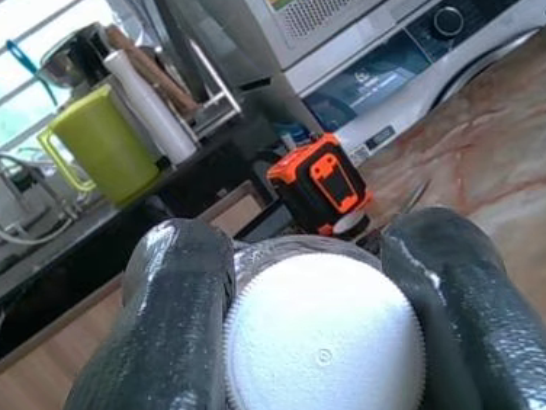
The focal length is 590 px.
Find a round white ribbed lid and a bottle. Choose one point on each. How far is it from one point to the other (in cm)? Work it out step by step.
Round white ribbed lid: at (323, 333), depth ~ 8.0 cm
Bottle: at (144, 103), depth ~ 104.4 cm
Offset in the image plane ~ 30.6 cm
Depth offset = 104.4 - 8.0 = 96.4 cm
Total distance = sqrt(offset in the image plane**2 + depth offset**2) = sqrt(30.6**2 + 96.4**2) = 101.1 cm
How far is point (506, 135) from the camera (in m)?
0.59
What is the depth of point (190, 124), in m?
1.09
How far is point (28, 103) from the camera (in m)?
1.43
